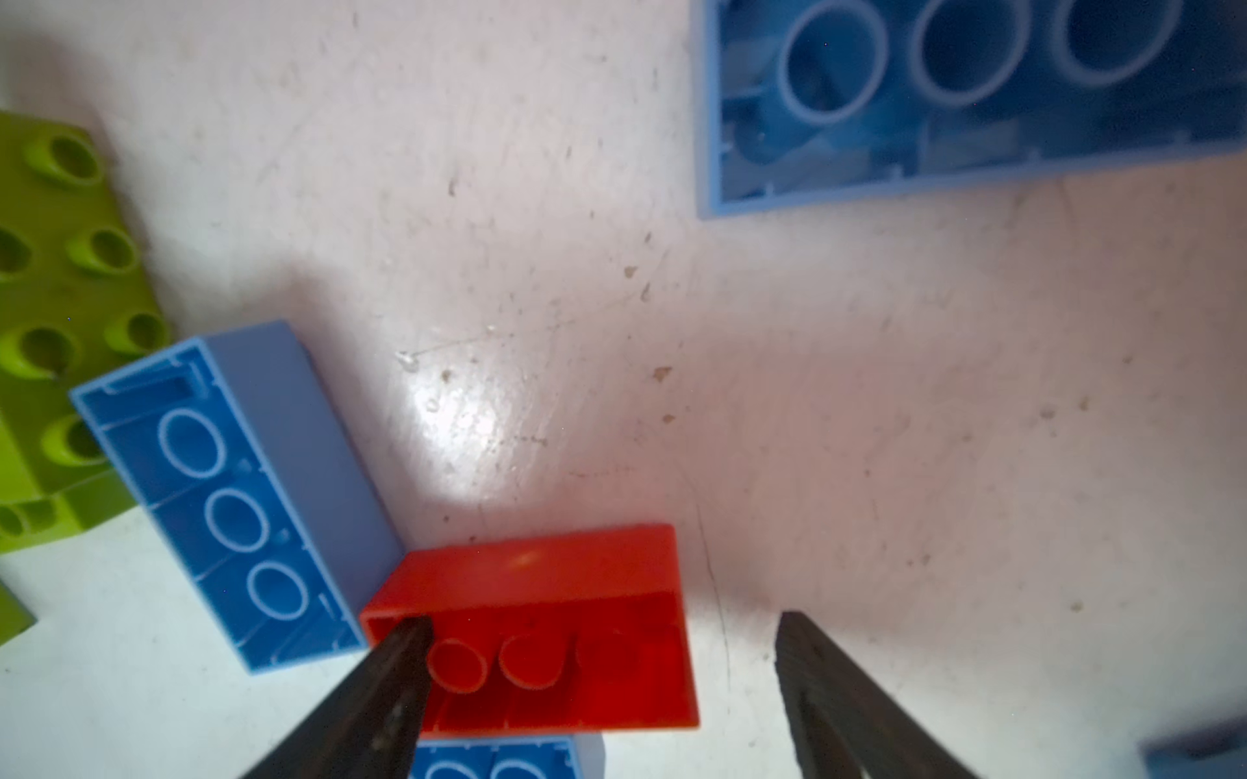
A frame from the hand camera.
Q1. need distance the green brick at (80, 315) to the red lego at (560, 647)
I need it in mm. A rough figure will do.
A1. Best guess: 111 mm.

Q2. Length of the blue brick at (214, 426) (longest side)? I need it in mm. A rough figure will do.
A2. close to 64 mm

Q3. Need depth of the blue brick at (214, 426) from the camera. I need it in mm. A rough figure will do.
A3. 80 mm, roughly.

